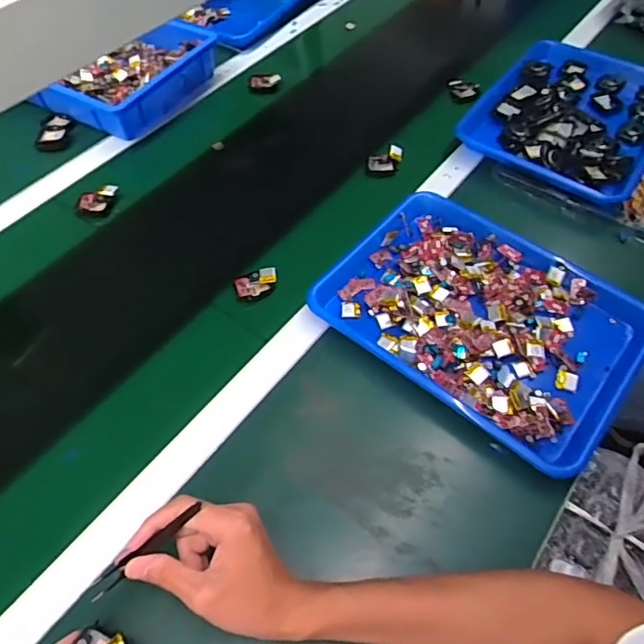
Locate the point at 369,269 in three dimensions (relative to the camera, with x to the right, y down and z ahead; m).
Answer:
(0.058, -0.063, 0.649)

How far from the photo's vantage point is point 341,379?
57.1cm

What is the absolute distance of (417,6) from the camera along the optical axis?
1.507m

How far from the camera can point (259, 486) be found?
53.2 centimetres

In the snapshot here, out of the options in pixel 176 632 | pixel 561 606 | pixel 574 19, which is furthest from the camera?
pixel 574 19

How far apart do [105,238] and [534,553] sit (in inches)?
36.53

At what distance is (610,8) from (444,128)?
0.499 meters

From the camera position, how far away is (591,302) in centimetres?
61.4

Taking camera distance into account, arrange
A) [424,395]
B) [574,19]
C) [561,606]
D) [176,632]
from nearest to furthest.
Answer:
[561,606], [176,632], [424,395], [574,19]

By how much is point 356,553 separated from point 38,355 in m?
0.840

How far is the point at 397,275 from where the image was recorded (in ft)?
2.097

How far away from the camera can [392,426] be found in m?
0.549

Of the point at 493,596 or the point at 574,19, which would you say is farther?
the point at 574,19

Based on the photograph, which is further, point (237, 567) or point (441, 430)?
point (441, 430)

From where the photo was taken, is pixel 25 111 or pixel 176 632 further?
pixel 25 111

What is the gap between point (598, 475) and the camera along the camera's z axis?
2.611ft

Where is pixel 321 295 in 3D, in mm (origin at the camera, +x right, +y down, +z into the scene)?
(0, -30, 613)

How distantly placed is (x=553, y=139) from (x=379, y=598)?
2.091ft

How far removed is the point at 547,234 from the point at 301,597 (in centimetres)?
60.8

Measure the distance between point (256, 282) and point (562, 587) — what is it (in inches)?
17.17

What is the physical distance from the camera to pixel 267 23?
3.254ft

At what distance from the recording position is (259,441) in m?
0.537

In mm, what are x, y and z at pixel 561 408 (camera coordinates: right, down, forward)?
(244, 88, 543)
